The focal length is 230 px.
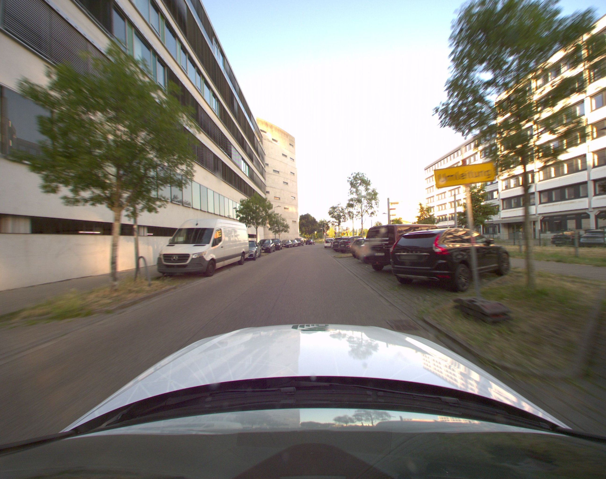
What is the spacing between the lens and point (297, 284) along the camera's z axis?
25.1ft

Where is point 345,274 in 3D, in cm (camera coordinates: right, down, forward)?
(162, 152, 959)

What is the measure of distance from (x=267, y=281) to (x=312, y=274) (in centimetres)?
209

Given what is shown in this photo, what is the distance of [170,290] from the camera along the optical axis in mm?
6827

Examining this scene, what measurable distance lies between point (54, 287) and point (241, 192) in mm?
25371

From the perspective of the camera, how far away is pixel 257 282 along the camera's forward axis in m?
8.08

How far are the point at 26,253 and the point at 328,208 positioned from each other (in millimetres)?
30766

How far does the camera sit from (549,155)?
4.24 metres

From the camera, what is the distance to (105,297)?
17.7 feet

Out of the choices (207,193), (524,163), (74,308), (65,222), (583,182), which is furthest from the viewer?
(583,182)

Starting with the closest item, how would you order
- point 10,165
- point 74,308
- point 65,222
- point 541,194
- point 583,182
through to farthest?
point 74,308, point 10,165, point 65,222, point 583,182, point 541,194

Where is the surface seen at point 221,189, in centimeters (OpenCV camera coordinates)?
(-912, -509, 2417)

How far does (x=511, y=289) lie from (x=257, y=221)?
63.3ft

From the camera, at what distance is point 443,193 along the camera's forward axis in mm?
65339

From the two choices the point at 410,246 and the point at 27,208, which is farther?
the point at 27,208

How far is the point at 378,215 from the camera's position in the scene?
1960 cm

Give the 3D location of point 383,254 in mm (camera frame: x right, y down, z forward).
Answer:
(3041, 642, 9104)

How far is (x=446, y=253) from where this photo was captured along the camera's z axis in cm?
565

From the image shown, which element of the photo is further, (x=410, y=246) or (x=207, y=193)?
(x=207, y=193)

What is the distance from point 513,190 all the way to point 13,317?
50.0 meters

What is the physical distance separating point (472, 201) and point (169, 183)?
1450 inches

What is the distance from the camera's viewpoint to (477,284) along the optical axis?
6484mm

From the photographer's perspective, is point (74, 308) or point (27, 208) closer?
point (74, 308)
